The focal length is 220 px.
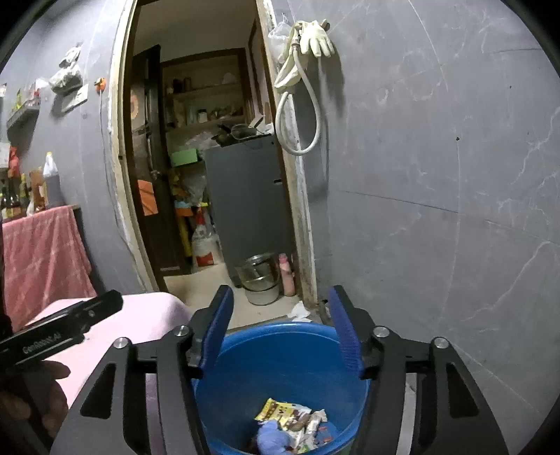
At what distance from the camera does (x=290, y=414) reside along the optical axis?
33.0 centimetres

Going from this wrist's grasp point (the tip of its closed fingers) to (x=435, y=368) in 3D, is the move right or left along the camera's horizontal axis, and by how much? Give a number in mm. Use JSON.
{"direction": "right", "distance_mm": 52}

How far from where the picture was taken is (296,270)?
105.1 centimetres

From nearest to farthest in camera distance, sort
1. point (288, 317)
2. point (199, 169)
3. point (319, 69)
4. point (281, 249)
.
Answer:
point (319, 69) < point (288, 317) < point (281, 249) < point (199, 169)

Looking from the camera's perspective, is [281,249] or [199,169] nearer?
[281,249]

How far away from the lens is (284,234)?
128.6cm

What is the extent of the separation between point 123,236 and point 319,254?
33.43 inches

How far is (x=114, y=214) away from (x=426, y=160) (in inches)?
40.49

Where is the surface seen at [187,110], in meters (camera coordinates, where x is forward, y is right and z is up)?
(1.726, -0.887, 1.209)

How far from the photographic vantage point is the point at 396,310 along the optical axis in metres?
0.55

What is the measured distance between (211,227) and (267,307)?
3.043 ft

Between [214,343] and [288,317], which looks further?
[288,317]

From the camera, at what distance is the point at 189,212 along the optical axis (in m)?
1.60

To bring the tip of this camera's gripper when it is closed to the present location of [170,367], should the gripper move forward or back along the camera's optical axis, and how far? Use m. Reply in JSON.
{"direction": "back", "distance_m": 0.076}

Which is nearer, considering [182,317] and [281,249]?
[182,317]

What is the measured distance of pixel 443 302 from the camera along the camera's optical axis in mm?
363

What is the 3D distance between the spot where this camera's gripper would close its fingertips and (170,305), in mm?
296

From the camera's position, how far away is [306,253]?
94.2cm

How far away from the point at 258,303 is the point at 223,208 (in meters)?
0.55

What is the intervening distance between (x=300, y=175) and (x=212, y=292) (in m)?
0.92

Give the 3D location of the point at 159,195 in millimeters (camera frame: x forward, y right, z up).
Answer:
(1420, -885, 285)

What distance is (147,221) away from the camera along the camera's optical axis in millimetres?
1445

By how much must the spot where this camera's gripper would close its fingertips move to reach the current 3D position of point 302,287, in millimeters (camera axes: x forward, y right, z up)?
(881, 119, -223)

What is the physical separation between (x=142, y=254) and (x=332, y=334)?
0.81 m

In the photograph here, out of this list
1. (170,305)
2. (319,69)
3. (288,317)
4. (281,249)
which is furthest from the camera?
(281,249)

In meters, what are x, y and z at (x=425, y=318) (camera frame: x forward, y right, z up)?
(0.424, 0.378, -0.219)

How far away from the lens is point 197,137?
5.765 feet
